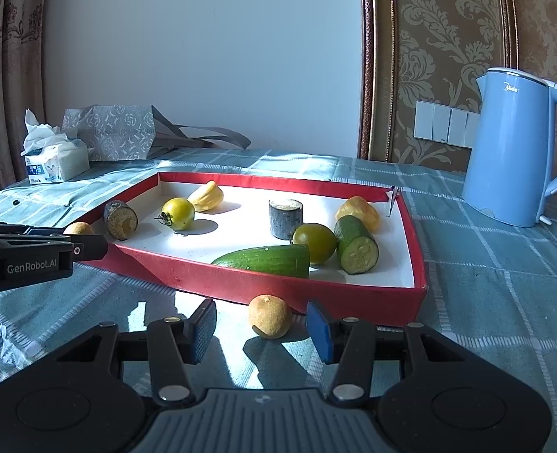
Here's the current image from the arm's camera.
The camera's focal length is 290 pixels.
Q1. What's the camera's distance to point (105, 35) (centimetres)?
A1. 75.5 cm

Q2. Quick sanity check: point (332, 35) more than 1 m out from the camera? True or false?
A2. False

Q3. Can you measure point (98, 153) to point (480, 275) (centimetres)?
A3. 71.2 cm

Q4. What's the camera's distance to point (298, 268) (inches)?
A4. 8.0 in

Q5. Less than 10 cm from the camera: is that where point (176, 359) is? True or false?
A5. True

